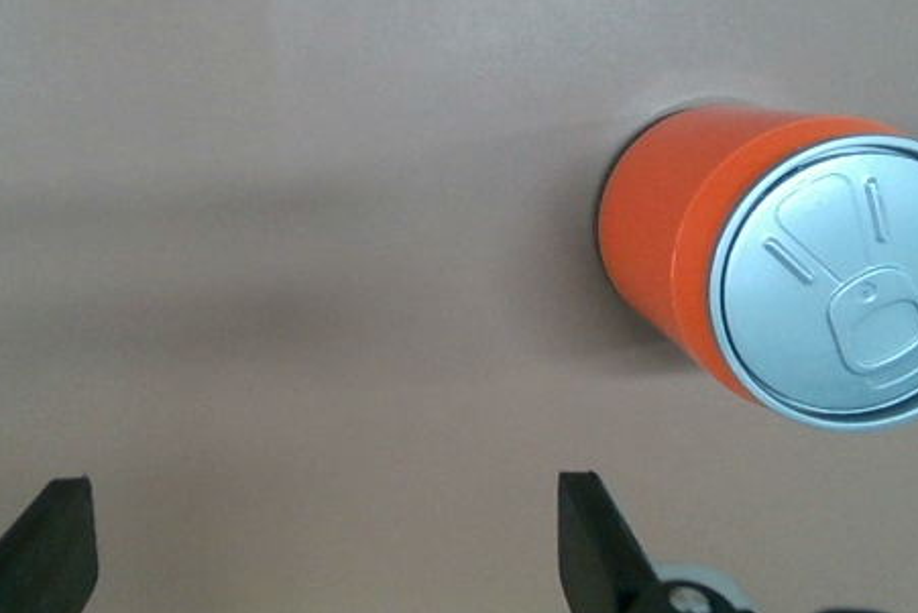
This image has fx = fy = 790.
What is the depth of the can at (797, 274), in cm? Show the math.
Actual size ≈ 16.3 cm
Endpoints: (745, 395), (865, 119)
Size in pixels = √((865 - 745)² + (395 - 119)²) = 301 px
Distance from the camera = focal length × actual size / size in pixels = 790 × 16.3 / 301 = 42.8 cm
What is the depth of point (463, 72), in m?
0.611
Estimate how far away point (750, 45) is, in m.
0.604
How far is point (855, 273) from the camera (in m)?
0.420
